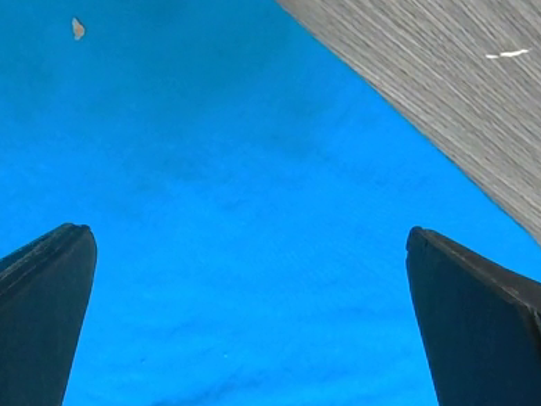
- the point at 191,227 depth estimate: 22.0 centimeters
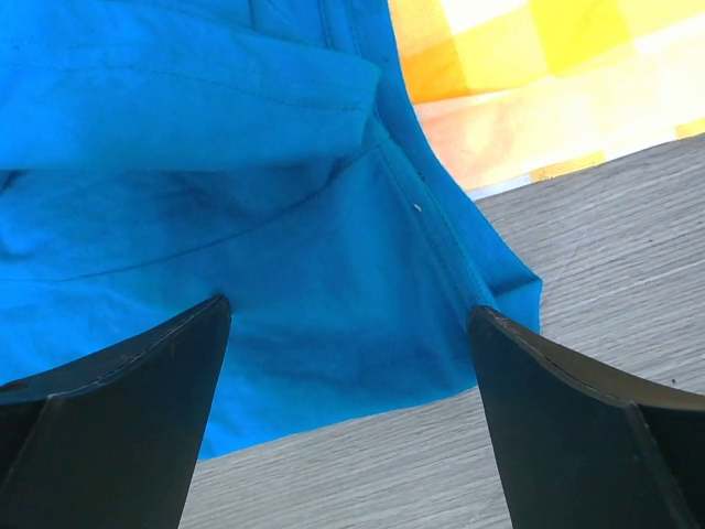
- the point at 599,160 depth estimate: 15.4 centimeters
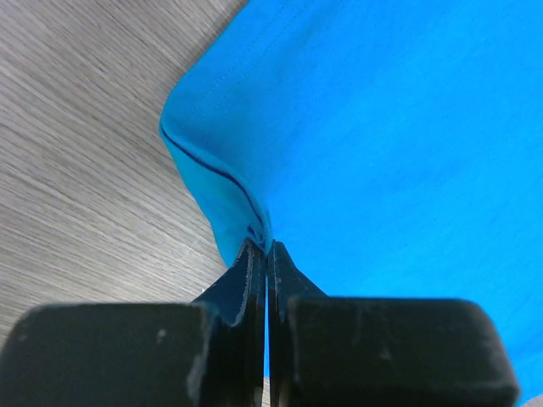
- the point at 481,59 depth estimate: 19.3 centimeters
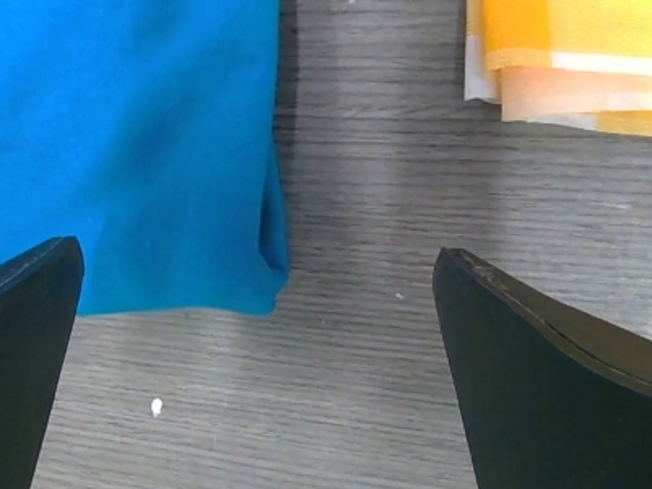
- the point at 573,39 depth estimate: 15.2 centimeters
